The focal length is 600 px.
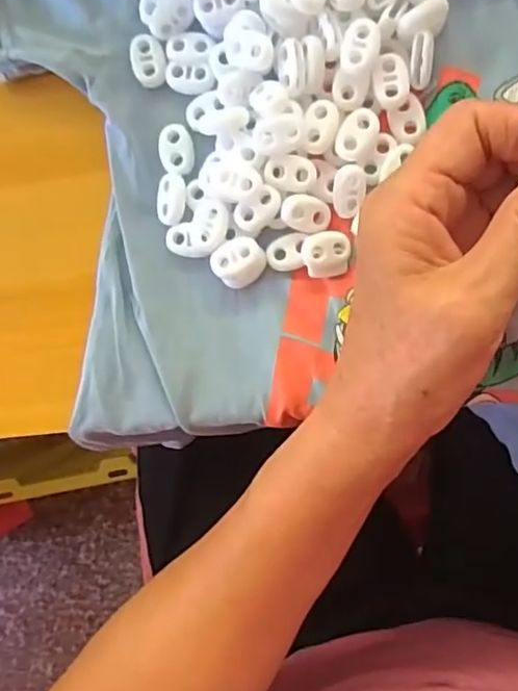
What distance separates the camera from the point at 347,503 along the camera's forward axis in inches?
9.20

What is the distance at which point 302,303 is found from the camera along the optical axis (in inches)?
10.64

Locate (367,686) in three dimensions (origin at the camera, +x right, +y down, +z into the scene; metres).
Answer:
(0.059, 0.185, 0.318)

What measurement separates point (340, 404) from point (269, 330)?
0.216 ft

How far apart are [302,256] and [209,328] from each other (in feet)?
0.181

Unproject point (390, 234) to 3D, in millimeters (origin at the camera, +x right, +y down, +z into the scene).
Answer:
(45, -37, 199)

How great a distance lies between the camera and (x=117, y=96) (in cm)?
28.0

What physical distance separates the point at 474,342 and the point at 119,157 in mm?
183

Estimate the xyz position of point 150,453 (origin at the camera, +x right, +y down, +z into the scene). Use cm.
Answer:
(-7.6, 7.7, 43.9)

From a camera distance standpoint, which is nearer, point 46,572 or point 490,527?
point 490,527

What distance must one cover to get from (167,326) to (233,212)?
6.0 centimetres

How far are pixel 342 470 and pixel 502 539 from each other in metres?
0.217

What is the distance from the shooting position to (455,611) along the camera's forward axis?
1.240 ft

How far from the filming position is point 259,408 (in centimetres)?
27.7

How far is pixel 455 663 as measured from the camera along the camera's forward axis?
32.6 cm

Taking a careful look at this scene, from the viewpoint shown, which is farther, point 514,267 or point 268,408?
point 268,408

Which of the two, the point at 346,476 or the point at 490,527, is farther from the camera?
the point at 490,527

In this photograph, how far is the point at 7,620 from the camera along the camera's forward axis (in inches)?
35.06

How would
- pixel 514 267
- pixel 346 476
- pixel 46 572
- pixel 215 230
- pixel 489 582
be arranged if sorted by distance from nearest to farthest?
pixel 514 267, pixel 346 476, pixel 215 230, pixel 489 582, pixel 46 572

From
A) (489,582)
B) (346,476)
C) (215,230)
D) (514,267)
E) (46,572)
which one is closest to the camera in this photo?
(514,267)

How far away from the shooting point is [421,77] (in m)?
0.252

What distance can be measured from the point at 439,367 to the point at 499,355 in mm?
76

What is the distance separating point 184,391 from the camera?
28.3 cm
